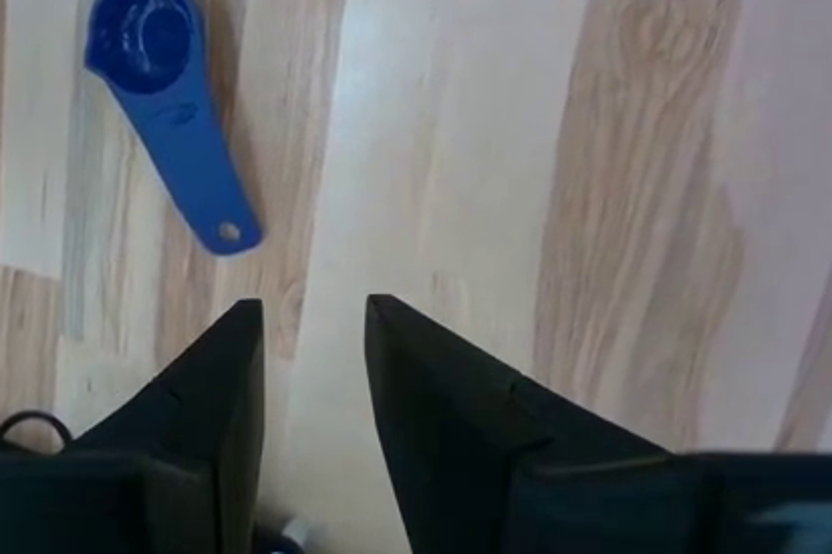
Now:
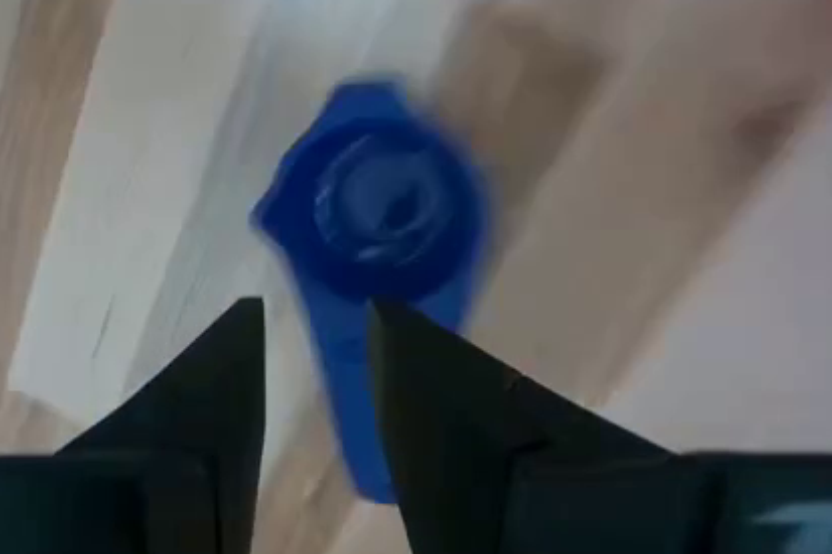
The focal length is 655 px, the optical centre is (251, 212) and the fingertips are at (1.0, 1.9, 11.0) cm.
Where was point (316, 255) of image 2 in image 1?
[124, 75]
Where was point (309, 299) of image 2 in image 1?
[124, 104]
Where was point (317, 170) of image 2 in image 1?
[116, 20]
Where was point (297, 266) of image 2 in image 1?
[113, 86]
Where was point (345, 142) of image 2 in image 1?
out of view
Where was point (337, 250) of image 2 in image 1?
[136, 68]
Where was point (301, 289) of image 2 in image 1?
[118, 100]
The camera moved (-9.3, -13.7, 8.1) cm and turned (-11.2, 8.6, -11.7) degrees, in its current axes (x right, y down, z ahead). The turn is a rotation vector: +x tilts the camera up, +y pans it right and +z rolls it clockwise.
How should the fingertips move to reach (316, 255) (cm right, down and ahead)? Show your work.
Same point in image 1: (124, 75)
Lens distortion: small
Corrected for the turn = (124, 75) rotated by (11.2, -8.6, 11.7) degrees = (54, -111)
Disparity in y = -111 - 255 = -366 px
Pixels from centre = -111 - 212 = -323 px
Depth = (focal length * move down - pixels from centre * move ahead) / disparity = (655 * (-13.7) - (-323) * 8.1) / (-366) = (-8973.5 - (-2616.3)) / (-366) = -6357.2 / (-366) = 17.4 cm
Right of the camera = (x - centre x) * depth / focal length = (316 - 251) * 17.4 / 655 = 1.7 cm
Down from the camera = (y - centre y) * depth / focal length = (255 - 212) * 17.4 / 655 = 1.1 cm
From the fingertips = (right, down, depth) - fingertips = (1.7, 1.1, 17.4) - (1.0, 1.9, 11.0) = (0.7, -0.8, 6.4) cm
Between the fingers? no
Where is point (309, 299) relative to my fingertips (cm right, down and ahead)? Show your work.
Same point in image 1: (124, 104)
Lens distortion: small
Corrected for the turn = (124, 104) rotated by (11.2, -8.6, 11.7) degrees = (49, -78)
Disparity in y = -78 - 299 = -377 px
Pixels from centre = -78 - 212 = -290 px
Depth = (focal length * move down - pixels from centre * move ahead) / disparity = (655 * (-13.7) - (-290) * 8.1) / (-377) = (-8973.5 - (-2349)) / (-377) = -6624.5 / (-377) = 17.6 cm
Right of the camera = (x - centre x) * depth / focal length = (309 - 251) * 17.6 / 655 = 1.6 cm
Down from the camera = (y - centre y) * depth / focal length = (299 - 212) * 17.6 / 655 = 2.3 cm
From the fingertips = (right, down, depth) - fingertips = (1.6, 2.3, 17.6) - (1.0, 1.9, 11.0) = (0.6, 0.4, 6.6) cm
Between the fingers? no
